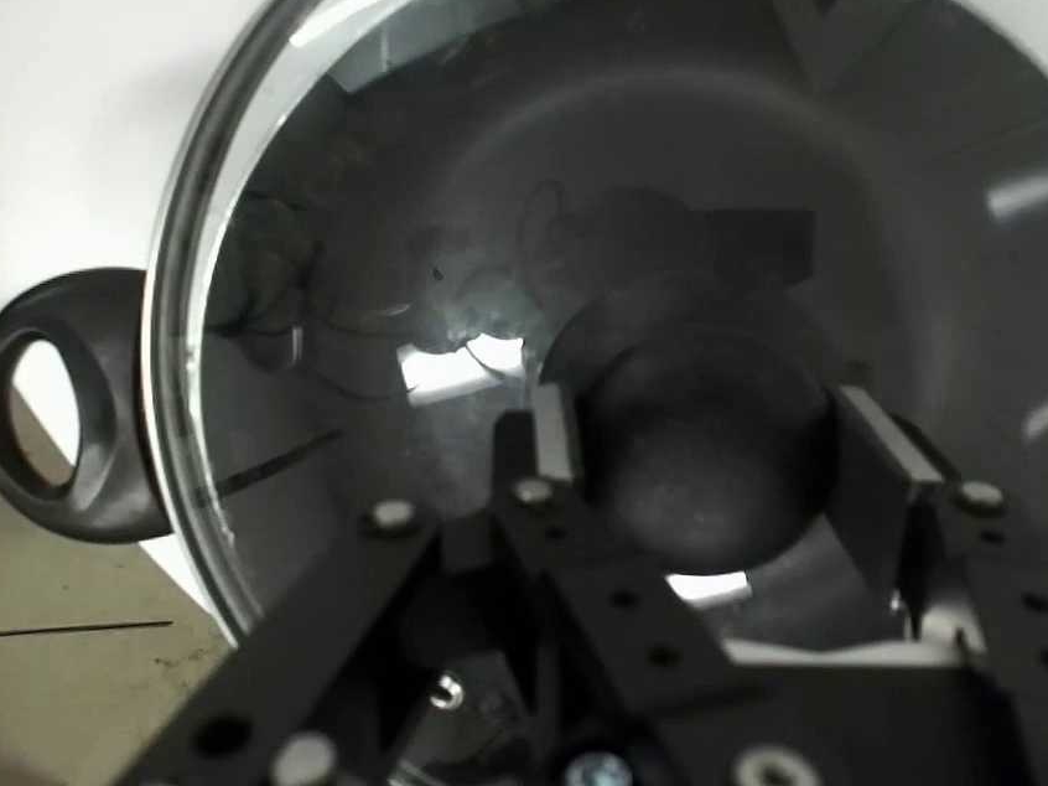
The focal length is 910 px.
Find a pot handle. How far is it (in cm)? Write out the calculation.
Position in the image: (76, 313)
Edge pixels: (48, 282), (74, 539)
Size in pixels = sqrt((74 - 48)^2 + (539 - 282)^2) = 258 px
Real size ≈ 7.6 cm
Distance from the camera = focal length * real size / size in pixels = 910 * 7.6 / 258 = 26.8 cm
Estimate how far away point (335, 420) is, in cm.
23.7
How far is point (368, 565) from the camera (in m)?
0.11
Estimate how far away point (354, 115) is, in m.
0.22
